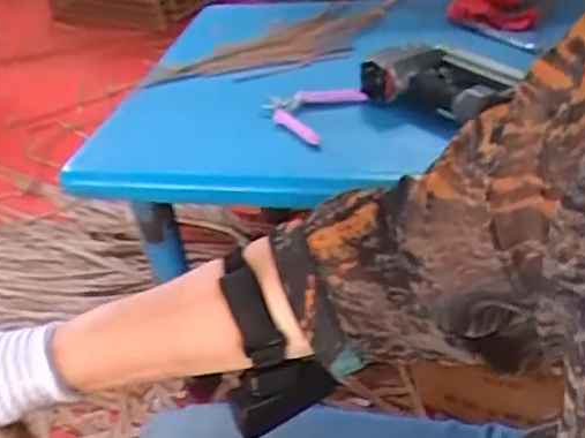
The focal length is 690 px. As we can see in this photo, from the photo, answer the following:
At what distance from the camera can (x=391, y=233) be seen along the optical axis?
1.335 ft

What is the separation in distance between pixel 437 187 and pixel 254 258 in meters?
0.121

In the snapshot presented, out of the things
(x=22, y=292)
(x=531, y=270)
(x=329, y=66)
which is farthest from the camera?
(x=22, y=292)

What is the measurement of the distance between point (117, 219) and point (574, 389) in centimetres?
136.1

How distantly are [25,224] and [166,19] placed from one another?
2.189 ft

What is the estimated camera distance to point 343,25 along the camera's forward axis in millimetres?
1108

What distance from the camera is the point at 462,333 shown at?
1.362 feet

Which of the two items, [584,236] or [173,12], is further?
[173,12]

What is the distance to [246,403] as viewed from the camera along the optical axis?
446 millimetres

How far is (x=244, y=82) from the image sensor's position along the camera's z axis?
1011mm

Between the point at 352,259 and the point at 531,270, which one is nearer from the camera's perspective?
the point at 531,270

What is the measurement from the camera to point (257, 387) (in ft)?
1.457

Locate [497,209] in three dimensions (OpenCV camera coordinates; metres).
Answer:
(0.100, -0.005, 0.330)

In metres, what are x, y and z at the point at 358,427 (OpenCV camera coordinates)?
(0.051, 0.162, 0.532)

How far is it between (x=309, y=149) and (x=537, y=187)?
0.507m

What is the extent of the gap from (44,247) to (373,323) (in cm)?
130.1

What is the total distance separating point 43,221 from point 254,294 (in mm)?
1377

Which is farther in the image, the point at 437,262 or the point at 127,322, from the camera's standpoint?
the point at 127,322

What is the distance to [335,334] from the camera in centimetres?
42.3

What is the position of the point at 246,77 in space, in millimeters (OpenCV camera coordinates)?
(-67, -204, 992)

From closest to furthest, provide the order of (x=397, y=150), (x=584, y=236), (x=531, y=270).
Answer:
(x=584, y=236)
(x=531, y=270)
(x=397, y=150)

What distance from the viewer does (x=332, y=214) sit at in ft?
1.413

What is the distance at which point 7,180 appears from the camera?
1.815m
